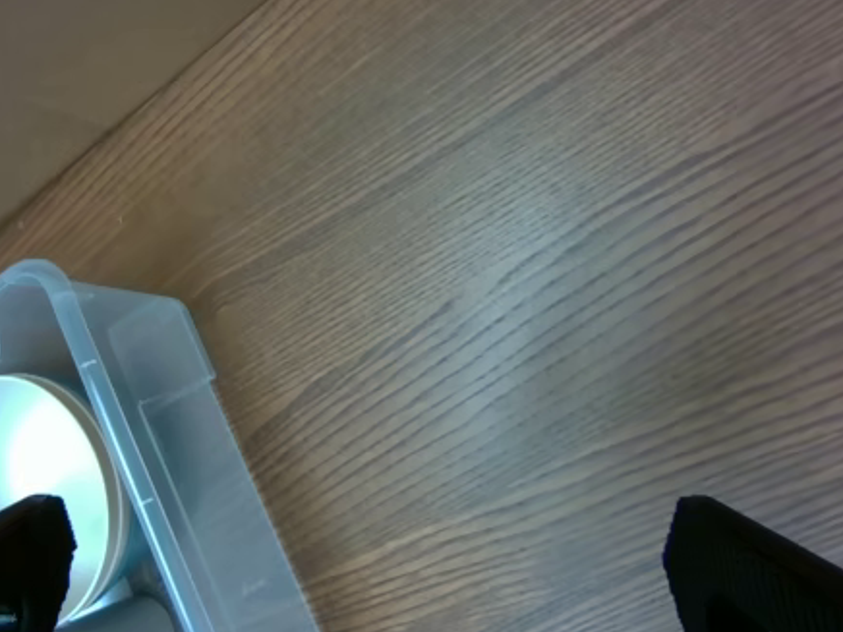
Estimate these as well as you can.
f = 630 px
Along the approach direction, how far is the container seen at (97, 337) past the fingertips?
Approximately 235 mm

How far left/right must the TCP travel to sit in line with the white bowl seen at (14, 447)?
245 mm to the left

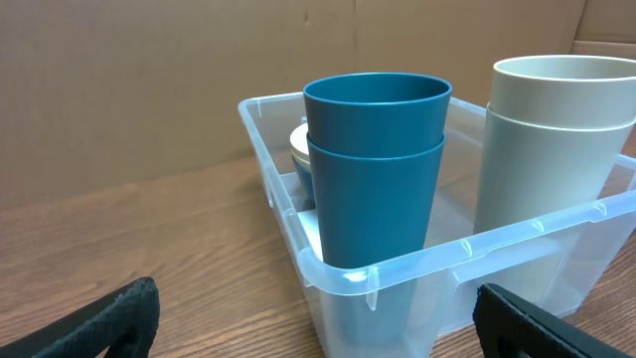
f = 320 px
Along the approach direction, how far is the blue cup seen at (376, 112) past the fingertips?
Approximately 89 mm

How far left/right must the TCP travel to sit in line with the blue cup seen at (376, 112)?
29 mm to the right

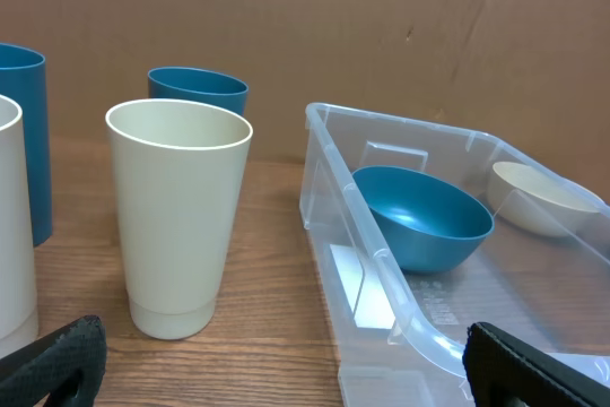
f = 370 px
Along the approach direction, how far is the cream tumbler seen at (157, 153) past the fingertips?
Approximately 118 mm

How far left/right must the TCP travel to sit in line with the white bowl seen at (566, 208)?
288 mm to the right

